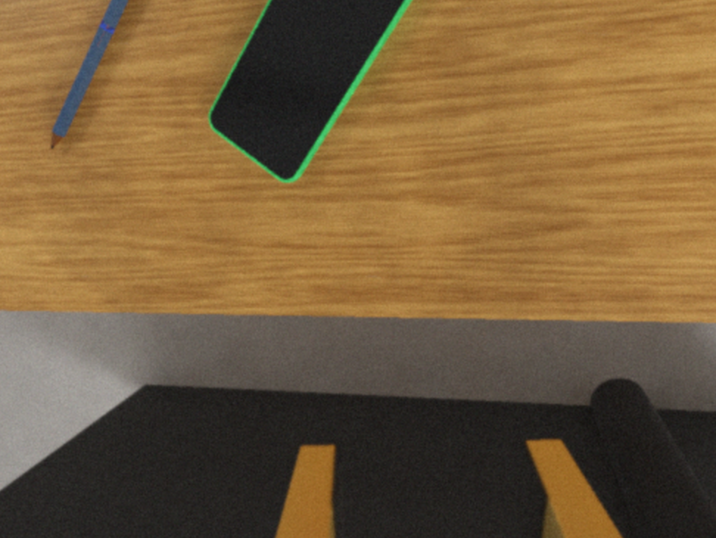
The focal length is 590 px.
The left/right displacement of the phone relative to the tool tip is 4.6 centimeters left.
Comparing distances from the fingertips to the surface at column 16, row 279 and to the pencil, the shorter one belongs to the pencil.
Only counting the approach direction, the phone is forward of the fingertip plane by 29.0 centimeters.
